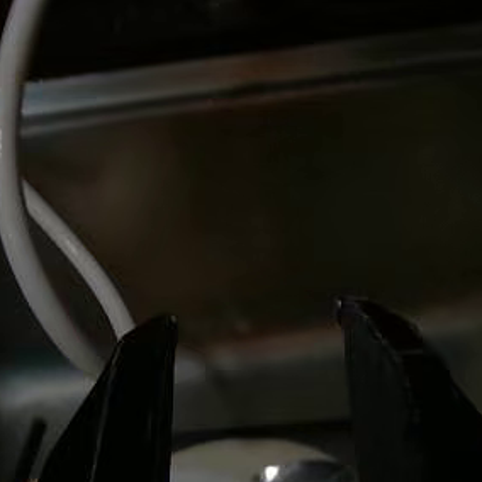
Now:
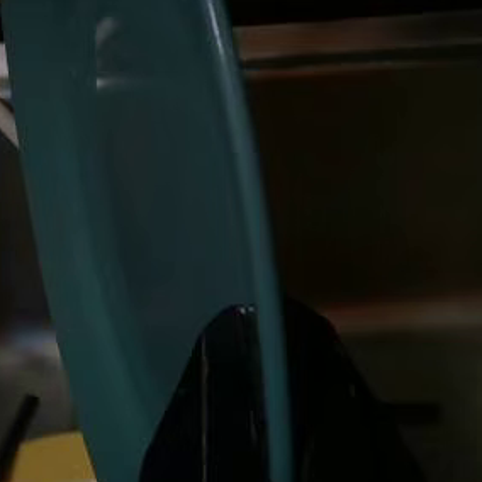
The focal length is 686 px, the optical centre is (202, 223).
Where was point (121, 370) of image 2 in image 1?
hidden
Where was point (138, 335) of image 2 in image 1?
hidden
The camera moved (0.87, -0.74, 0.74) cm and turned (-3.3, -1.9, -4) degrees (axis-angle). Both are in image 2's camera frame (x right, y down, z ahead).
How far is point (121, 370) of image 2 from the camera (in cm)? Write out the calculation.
In image 1: hidden, so can't triangulate
Estimated depth ≈ 21.0 cm
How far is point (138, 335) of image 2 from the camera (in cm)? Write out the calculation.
In image 1: hidden, so can't triangulate
Estimated depth ≈ 19.5 cm
